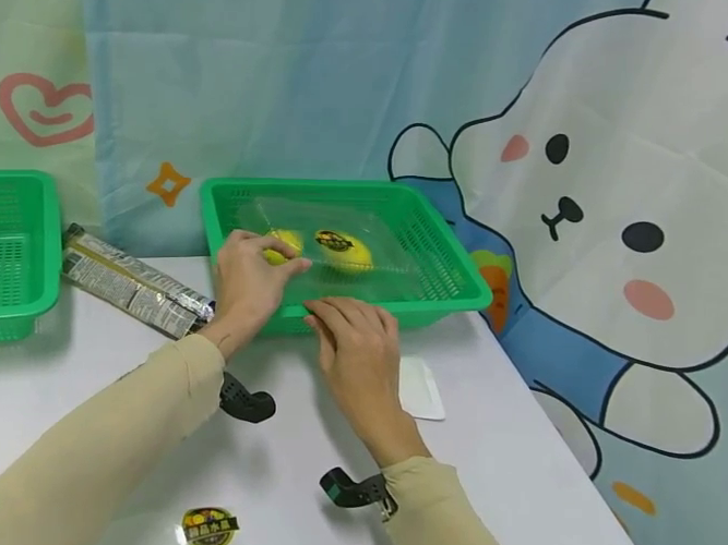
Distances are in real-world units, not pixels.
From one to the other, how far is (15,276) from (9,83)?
0.265 meters

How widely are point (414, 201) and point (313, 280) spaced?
214 millimetres

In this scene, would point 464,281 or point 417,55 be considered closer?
point 417,55

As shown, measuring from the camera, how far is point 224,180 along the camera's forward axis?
0.727 metres

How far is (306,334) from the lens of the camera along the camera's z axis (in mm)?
694

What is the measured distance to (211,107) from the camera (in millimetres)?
620

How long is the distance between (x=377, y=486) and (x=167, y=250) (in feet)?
1.638

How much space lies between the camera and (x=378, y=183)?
2.725 ft

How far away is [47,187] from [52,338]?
0.692 feet

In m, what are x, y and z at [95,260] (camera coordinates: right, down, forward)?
(-0.337, -0.015, 0.634)

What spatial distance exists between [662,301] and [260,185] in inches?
19.31

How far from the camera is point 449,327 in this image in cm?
79.9

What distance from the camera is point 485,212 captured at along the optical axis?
0.780 meters

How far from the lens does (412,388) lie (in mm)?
709

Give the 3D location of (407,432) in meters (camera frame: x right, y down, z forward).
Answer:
(0.037, 0.165, 0.537)

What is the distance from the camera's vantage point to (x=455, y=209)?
0.808 m

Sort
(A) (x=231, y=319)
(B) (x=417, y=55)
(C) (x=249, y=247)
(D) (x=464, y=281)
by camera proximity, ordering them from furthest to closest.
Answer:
1. (D) (x=464, y=281)
2. (B) (x=417, y=55)
3. (C) (x=249, y=247)
4. (A) (x=231, y=319)

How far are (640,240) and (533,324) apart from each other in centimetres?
17.7

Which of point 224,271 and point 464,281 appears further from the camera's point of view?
point 464,281

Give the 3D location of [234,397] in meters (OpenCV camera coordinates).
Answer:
(-0.110, 0.121, 0.463)

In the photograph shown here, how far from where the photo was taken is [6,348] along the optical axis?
53.7 centimetres

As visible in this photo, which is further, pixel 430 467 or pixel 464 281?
pixel 464 281

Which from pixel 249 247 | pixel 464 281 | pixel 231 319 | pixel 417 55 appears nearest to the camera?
pixel 231 319
